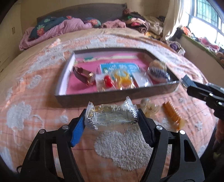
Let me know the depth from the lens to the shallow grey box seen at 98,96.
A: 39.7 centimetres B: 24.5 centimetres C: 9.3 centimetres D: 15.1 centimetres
D
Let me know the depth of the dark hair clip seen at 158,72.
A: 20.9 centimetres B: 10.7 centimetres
A
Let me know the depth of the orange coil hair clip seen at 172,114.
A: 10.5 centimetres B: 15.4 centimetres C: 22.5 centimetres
B
